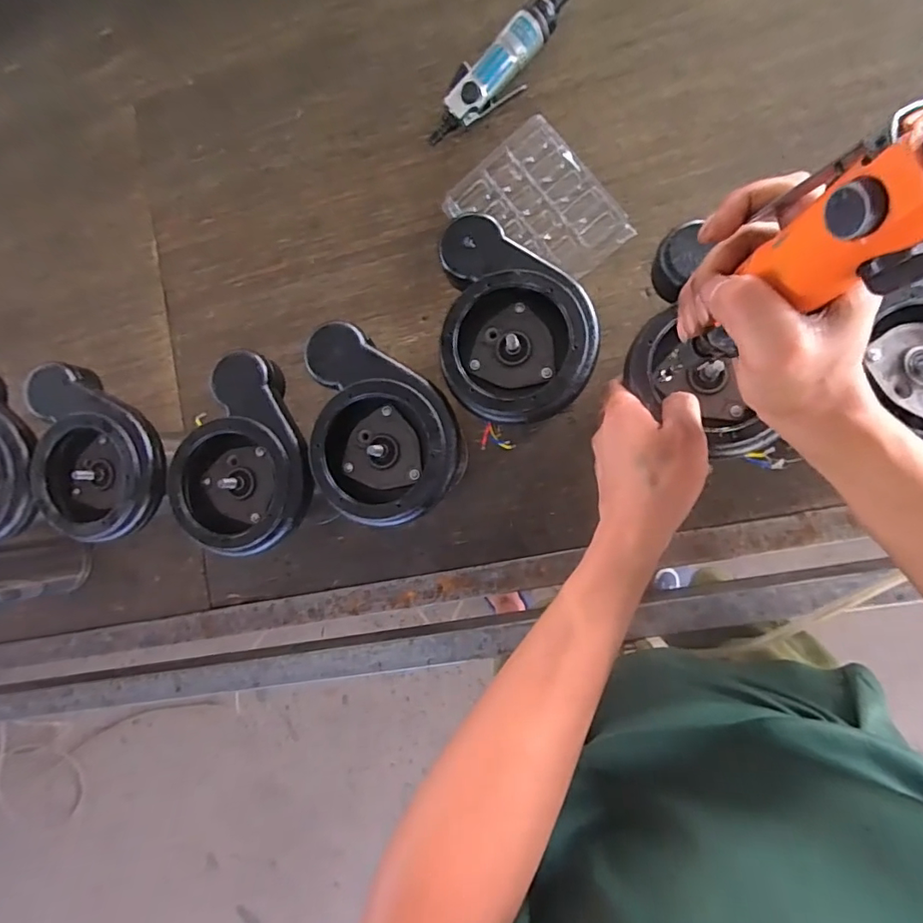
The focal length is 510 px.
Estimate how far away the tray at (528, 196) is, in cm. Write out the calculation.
Edges: (487, 156), (587, 274)
Real size ~ 16.7 cm
Size in pixels = sqrt((587 - 487)**2 + (274 - 156)**2) = 155 px
Distance from the camera = focal length * real size / size in pixels = 510 * 16.7 / 155 = 54.9 cm
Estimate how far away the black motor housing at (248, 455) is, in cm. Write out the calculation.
Edges: (240, 351), (240, 557)
Real size ~ 17.5 cm
Size in pixels = 557 - 351 = 206 px
Distance from the camera = focal length * real size / size in pixels = 510 * 17.5 / 206 = 43.3 cm
